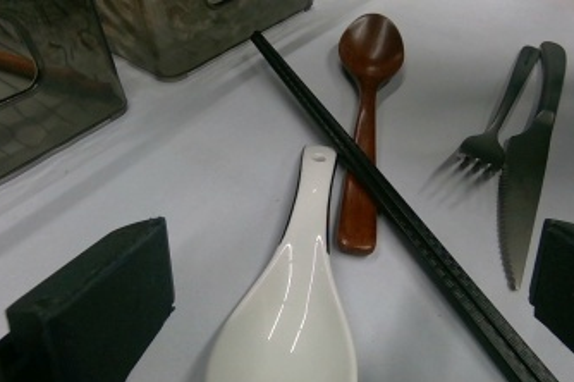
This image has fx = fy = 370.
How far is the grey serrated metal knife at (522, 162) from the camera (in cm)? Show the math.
Actual size ~ 2.1 cm
Edge pixels: (505, 159), (546, 167)
Size in pixels = sqrt((546 - 505)**2 + (167 - 159)**2) = 42 px
Depth = focal length * actual size / size in pixels = 370 * 2.1 / 42 = 18.5 cm
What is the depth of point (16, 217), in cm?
14.9
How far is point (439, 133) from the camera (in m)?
0.21
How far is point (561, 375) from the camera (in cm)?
12.9
